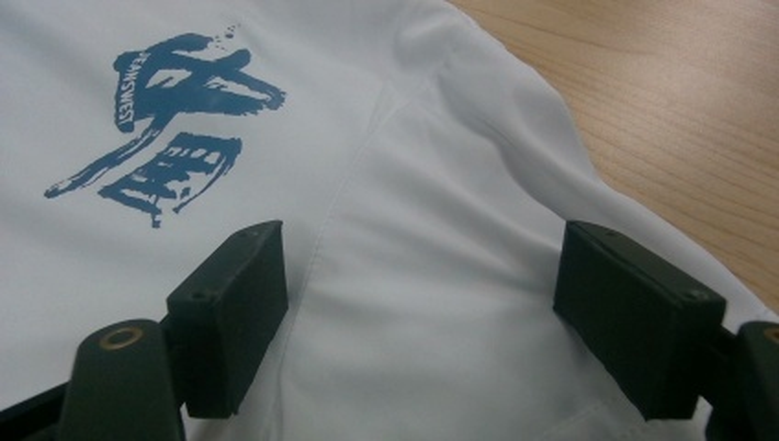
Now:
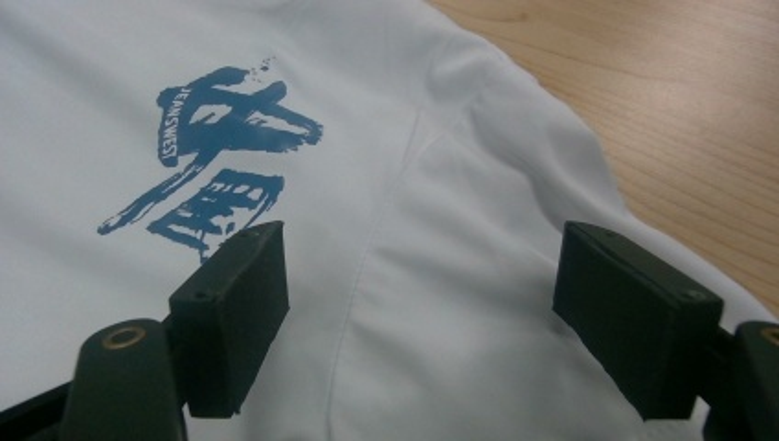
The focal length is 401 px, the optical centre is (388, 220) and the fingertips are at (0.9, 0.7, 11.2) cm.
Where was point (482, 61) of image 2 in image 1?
[449, 25]
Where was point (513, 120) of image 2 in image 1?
[478, 87]
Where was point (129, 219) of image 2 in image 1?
[80, 184]
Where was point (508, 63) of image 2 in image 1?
[475, 27]
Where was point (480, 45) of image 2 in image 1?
[448, 10]
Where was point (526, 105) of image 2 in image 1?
[494, 69]
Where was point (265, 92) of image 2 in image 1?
[228, 59]
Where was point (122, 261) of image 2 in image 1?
[72, 226]
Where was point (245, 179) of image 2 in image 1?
[202, 142]
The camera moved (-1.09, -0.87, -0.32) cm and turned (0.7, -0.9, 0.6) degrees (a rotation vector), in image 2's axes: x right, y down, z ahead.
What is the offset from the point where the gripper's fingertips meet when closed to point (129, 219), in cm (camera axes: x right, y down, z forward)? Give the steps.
In image 1: (80, 184)
Lens distortion: small
Without the rotation = (80, 184) rotated by (-0.7, 0.9, -0.6) degrees = (90, 192)
Shift in x = 90 − 129 = -39 px
Pixels from centre = 90 − 388 = -298 px
Depth = (focal length × move right − pixels from centre × move ahead) ÷ shift = (401 × (-1.09) − (-298) × (-0.32)) ÷ (-39) = (-437.09 − 95.36) ÷ (-39) = -532.45 ÷ (-39) = 13.7 cm
Right of the camera = (x − centre x) × depth ÷ focal length = (129 − 388) × 13.7 ÷ 401 = -8.8 cm
Down from the camera = (y − centre y) × depth ÷ focal length = (219 − 220) × 13.7 ÷ 401 = 0.0 cm
From the fingertips = (right, down, depth) − fingertips = (-8.8, 0.0, 13.7) − (0.9, 0.7, 11.2) = (-9.7, -0.7, 2.5) cm
If I closed now, would that point be between the fingertips? no
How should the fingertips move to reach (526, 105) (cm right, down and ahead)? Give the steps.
In image 1: (494, 69)
Lens distortion: small
Without the rotation = (494, 69) rotated by (-0.7, 0.9, -0.6) degrees = (499, 73)
Shift in y = 73 − 105 = -32 px
Pixels from centre = 73 − 220 = -147 px
Depth = (focal length × move down − pixels from centre × move ahead) ÷ shift = (401 × (-0.87) − (-147) × (-0.32)) ÷ (-32) = (-348.87 − 47.04) ÷ (-32) = -395.91 ÷ (-32) = 12.4 cm
Right of the camera = (x − centre x) × depth ÷ focal length = (526 − 388) × 12.4 ÷ 401 = 4.3 cm
Down from the camera = (y − centre y) × depth ÷ focal length = (105 − 220) × 12.4 ÷ 401 = -3.6 cm
From the fingertips = (right, down, depth) − fingertips = (4.3, -3.6, 12.4) − (0.9, 0.7, 11.2) = (3.4, -4.3, 1.2) cm
If I closed now, would that point be between the fingertips? no
